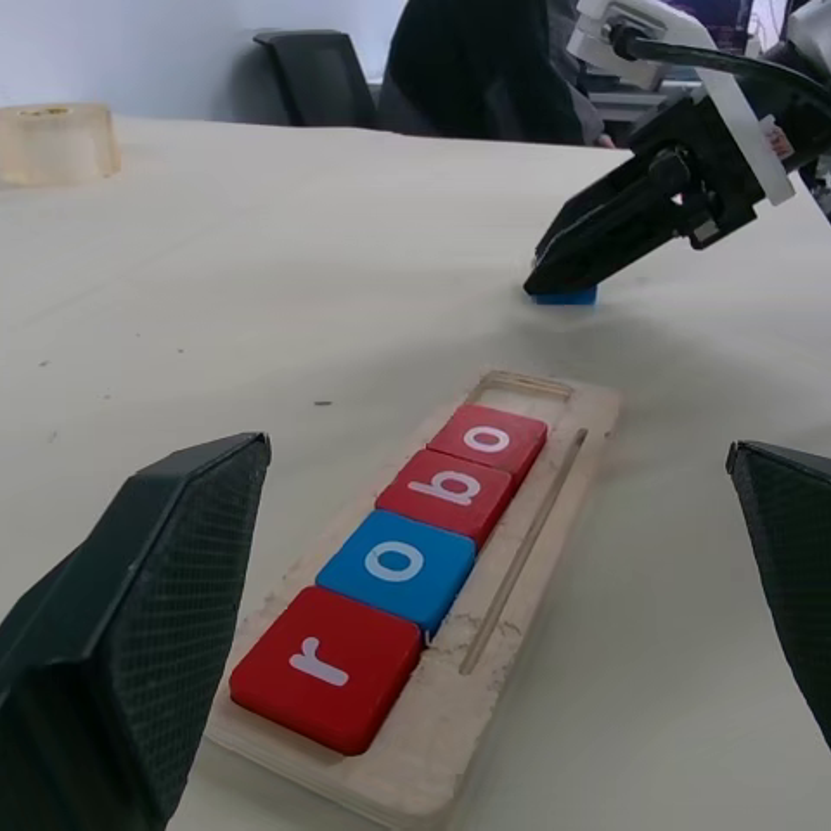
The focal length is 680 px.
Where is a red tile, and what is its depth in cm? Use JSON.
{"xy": [490, 437], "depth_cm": 22.4}
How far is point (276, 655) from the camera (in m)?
0.147
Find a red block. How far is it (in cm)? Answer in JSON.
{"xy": [328, 670], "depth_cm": 14.3}
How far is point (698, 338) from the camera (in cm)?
32.3
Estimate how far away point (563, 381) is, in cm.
27.4
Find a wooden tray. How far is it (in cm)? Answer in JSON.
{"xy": [402, 783], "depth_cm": 12.7}
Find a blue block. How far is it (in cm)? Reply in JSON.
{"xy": [405, 566], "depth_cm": 17.0}
